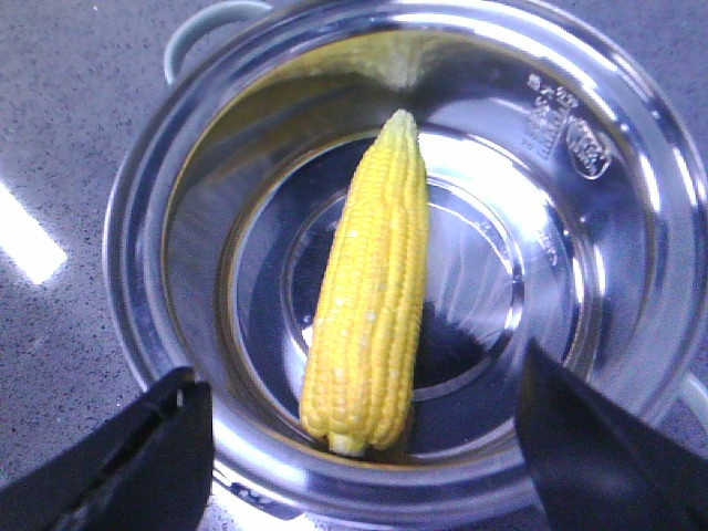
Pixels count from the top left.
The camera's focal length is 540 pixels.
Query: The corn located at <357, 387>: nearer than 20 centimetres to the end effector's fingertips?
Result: Yep.
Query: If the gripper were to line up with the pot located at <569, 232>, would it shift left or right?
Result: right
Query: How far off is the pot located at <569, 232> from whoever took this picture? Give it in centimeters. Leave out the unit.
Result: 27.8
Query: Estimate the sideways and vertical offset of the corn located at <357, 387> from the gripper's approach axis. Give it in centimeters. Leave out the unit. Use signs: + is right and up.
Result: [-0.1, -6.0]
